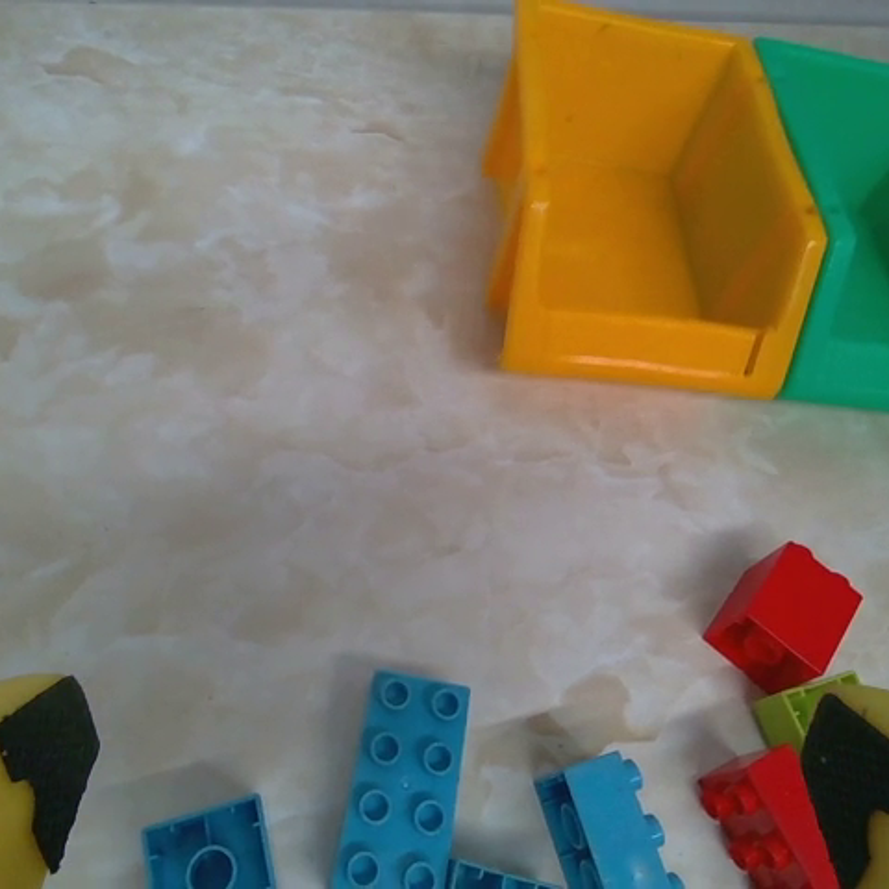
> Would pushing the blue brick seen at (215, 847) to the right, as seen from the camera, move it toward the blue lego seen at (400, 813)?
Yes.
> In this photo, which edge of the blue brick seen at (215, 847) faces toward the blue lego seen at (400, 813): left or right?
Right.
